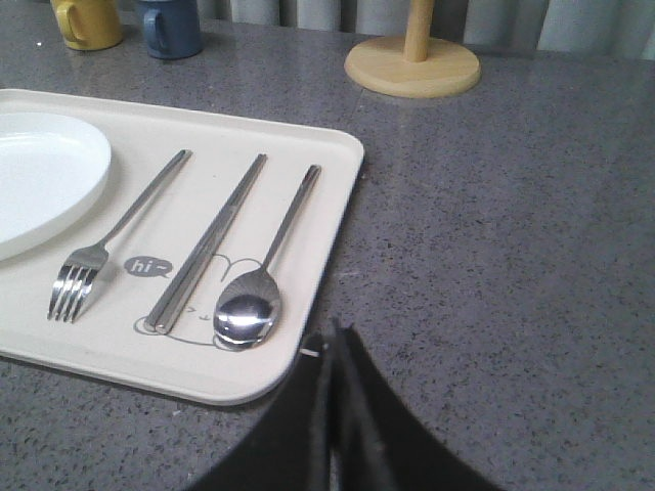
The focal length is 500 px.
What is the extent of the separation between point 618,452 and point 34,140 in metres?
0.462

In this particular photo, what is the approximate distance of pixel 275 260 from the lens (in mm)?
331

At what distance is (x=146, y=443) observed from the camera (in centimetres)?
23.8

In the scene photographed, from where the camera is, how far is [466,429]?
0.244 meters

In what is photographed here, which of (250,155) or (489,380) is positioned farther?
(250,155)

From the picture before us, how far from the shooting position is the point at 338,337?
0.110 metres

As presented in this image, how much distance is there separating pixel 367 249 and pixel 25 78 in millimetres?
435

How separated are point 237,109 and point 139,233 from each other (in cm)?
19.3

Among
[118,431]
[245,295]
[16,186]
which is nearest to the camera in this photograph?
[118,431]

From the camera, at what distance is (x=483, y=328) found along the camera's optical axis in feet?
0.950

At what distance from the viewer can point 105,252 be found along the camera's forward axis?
314 mm

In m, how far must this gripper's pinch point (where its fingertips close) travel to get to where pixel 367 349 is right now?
0.167

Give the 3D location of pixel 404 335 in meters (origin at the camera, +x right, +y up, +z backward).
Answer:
(0.046, -0.058, -0.287)

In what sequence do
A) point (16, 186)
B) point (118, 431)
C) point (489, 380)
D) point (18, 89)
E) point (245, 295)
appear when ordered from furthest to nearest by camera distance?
point (18, 89) → point (16, 186) → point (245, 295) → point (489, 380) → point (118, 431)

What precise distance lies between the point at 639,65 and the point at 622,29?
51mm

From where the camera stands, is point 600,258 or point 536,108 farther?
point 536,108

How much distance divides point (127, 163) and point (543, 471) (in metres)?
0.358

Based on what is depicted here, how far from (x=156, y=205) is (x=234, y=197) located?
2.28 inches

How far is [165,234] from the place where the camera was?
1.144ft

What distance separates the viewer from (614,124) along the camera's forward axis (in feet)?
1.563

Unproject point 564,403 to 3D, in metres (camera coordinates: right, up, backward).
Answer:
(0.120, -0.085, -0.255)

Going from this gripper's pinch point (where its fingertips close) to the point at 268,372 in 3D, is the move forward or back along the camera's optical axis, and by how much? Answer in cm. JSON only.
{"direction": "forward", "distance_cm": 14.9}

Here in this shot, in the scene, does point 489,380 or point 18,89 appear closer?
point 489,380

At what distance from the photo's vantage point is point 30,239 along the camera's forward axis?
0.324m

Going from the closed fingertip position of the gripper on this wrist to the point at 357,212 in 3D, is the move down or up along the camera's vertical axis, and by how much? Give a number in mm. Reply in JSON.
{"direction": "up", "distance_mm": 48}

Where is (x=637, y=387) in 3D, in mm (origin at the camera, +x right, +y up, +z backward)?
(161, -79, -262)

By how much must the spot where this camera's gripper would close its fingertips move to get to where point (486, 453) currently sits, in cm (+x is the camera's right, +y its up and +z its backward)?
(7.2, -7.0, -11.9)
